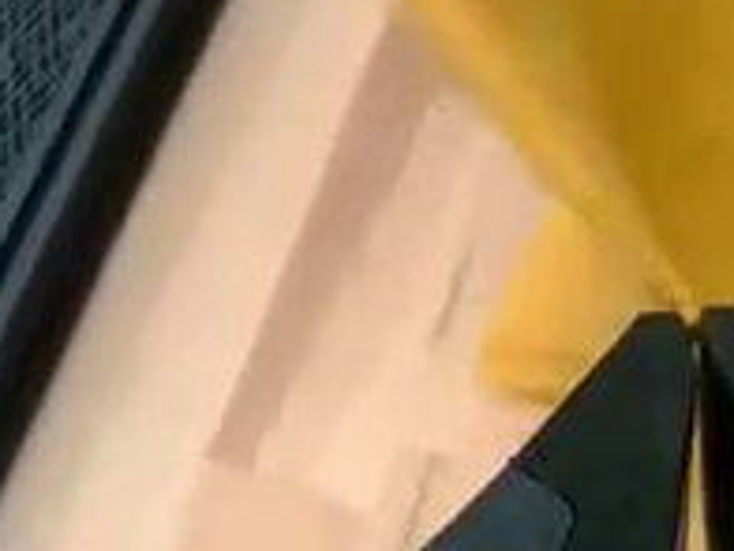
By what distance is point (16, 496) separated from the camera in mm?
309

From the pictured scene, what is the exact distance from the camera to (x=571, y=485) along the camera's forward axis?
0.07m

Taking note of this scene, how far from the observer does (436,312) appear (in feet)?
0.88

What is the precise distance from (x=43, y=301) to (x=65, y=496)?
0.05 metres

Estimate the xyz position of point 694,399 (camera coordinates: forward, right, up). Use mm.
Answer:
(86, 24, -9)

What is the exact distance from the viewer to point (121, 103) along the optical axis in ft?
1.04

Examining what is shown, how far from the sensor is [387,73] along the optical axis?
11.76 inches

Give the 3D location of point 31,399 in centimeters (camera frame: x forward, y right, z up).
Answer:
(31.5, -7.8, -2.9)

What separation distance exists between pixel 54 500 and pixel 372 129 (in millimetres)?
112

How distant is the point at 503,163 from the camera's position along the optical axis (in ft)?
0.90

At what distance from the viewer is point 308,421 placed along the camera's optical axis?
0.905 ft

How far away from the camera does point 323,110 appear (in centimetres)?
30.4

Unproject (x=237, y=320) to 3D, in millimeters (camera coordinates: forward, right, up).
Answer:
(295, -29, -10)

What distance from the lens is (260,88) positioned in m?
0.32

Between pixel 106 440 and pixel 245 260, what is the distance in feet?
0.17
